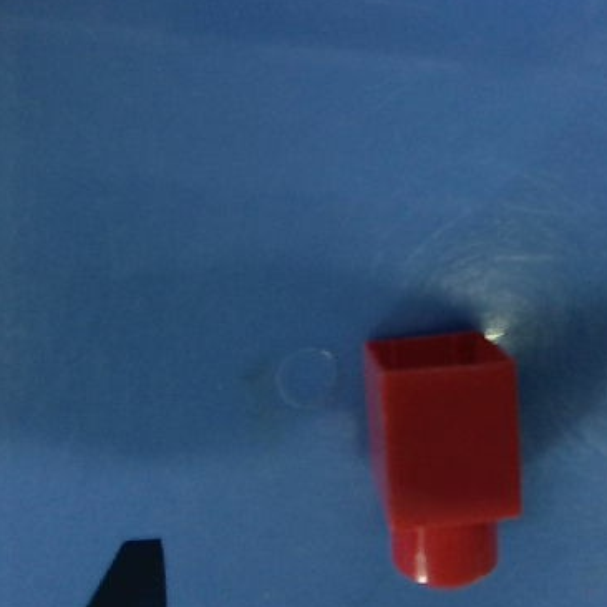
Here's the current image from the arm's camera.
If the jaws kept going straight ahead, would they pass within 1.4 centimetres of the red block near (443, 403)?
no

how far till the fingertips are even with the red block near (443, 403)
around 0.018 metres

